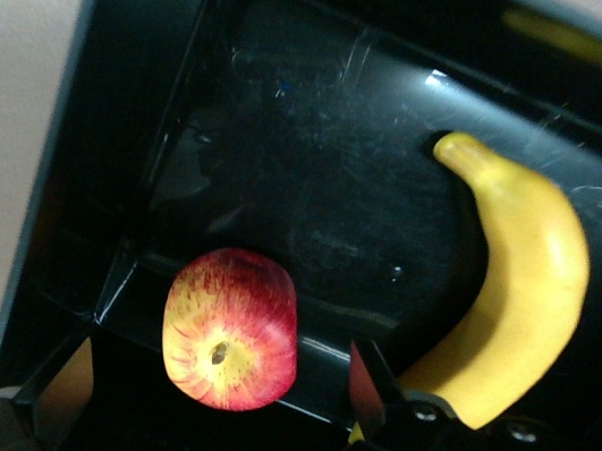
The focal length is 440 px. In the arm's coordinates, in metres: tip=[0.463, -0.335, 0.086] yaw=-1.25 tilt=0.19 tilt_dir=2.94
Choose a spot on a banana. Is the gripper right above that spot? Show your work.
Banana: pixel (520, 322)
Where the gripper would land: (229, 329)
Error right in the image: about 0.132 m
Error up in the image: about -0.008 m
Image right, in the arm's axes = (cos(yaw), sin(yaw)) = (cos(-1.25), sin(-1.25)) = (0.315, -0.949)
Image up, in the arm's axes = (-sin(yaw), cos(yaw)) = (0.949, 0.315)
Move = error right * image right + error up * image up = 0.132 * (0.315, -0.949) + (-0.008) * (0.949, 0.315) = (0.034, -0.128) m
Goal = tip + move = (0.463, -0.335) + (0.034, -0.128) = (0.497, -0.463) m
Length of the move = sqrt(0.034^2 + (-0.128)^2) = 0.132 m
Lined up (within 0.02 m)? 0.132 >= 0.02, so no
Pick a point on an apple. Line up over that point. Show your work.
Apple: pixel (230, 311)
Where the gripper would land: (229, 329)
Error right in the image: about 0.000 m
Error up in the image: about 0.007 m
Image right, in the arm's axes = (cos(yaw), sin(yaw)) = (cos(-1.25), sin(-1.25)) = (0.315, -0.949)
Image up, in the arm's axes = (-sin(yaw), cos(yaw)) = (0.949, 0.315)
Move = error right * image right + error up * image up = 0.000 * (0.315, -0.949) + 0.007 * (0.949, 0.315) = (0.007, 0.002) m
Goal = tip + move = (0.463, -0.335) + (0.007, 0.002) = (0.470, -0.333) m
Length of the move = sqrt(0.007^2 + 0.002^2) = 0.007 m
Lined up already (within 0.02 m)? 0.007 < 0.02, so yes
